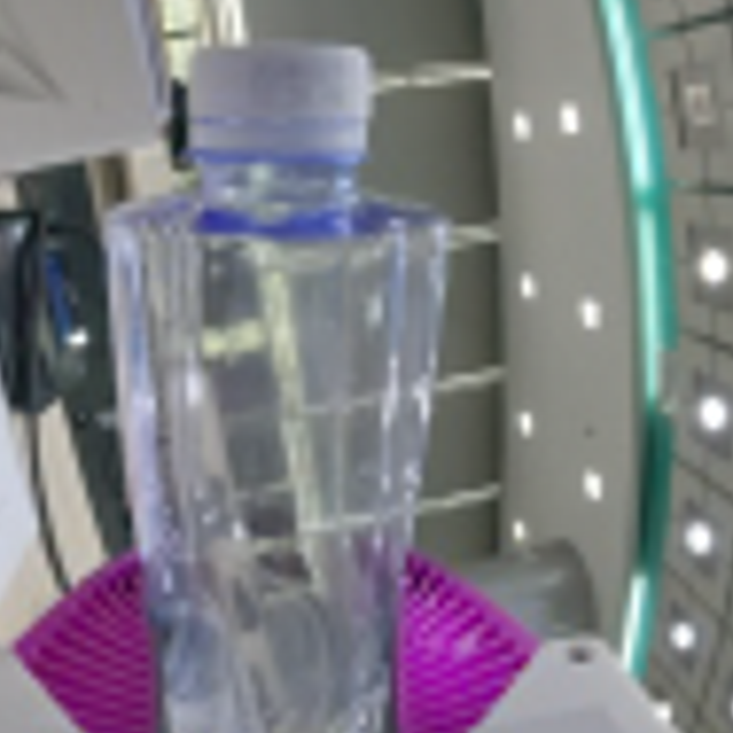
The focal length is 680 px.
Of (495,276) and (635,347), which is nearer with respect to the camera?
(635,347)

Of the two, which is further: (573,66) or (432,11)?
(432,11)

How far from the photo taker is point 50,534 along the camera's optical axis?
652 millimetres

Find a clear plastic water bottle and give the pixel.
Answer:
(292, 432)

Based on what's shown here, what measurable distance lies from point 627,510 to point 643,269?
1.578 meters

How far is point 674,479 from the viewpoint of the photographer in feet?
11.737

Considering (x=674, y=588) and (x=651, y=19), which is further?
(x=674, y=588)

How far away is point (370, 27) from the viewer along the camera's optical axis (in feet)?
15.652

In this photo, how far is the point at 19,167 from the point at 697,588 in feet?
12.812

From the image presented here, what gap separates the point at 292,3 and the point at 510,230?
250.0 centimetres

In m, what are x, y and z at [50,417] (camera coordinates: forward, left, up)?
(0.727, 0.361, -0.066)

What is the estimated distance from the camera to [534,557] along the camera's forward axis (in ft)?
16.784

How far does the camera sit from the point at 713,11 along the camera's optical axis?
233.7 cm

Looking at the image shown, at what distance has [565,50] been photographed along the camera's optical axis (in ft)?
12.314

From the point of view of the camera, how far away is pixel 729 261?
9.082 feet

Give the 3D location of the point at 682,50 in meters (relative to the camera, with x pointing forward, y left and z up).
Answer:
(2.673, -1.524, 1.394)

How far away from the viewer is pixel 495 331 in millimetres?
6120

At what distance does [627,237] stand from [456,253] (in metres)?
2.246
